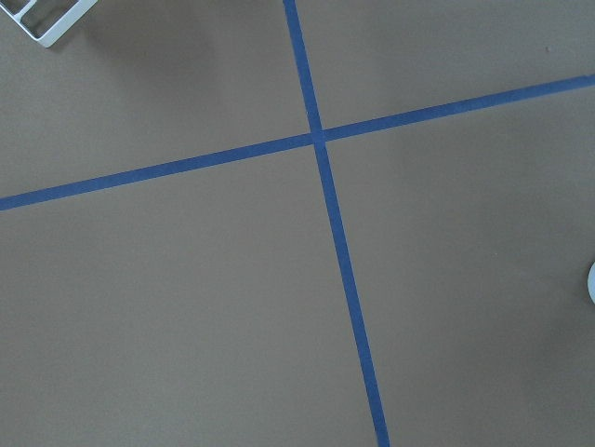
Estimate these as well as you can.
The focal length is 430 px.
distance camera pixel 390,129 36.0 cm or so.
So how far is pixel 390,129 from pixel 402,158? ~2.6 cm
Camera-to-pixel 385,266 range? Approximately 36.1 cm.
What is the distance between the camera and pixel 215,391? The depth is 35.9 cm.
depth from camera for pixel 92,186 Estimated at 35.7 cm.
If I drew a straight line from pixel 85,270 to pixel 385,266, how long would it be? They're about 24.9 cm apart.
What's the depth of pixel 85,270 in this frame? 35.7 cm or so.
